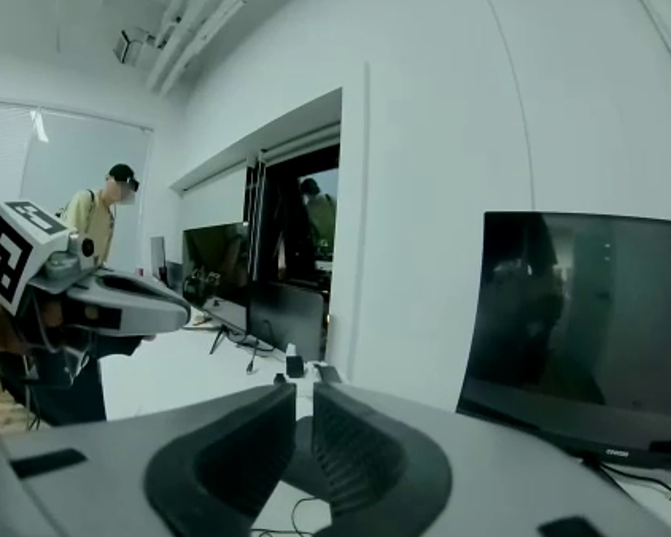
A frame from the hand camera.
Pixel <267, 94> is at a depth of 1.101 metres.
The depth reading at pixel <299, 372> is 0.627 metres.
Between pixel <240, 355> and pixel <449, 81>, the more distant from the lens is pixel <240, 355>.
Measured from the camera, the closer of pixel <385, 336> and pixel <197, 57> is pixel <385, 336>.
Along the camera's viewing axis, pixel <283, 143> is 1.254 metres out.
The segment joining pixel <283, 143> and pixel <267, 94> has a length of 0.289 metres.
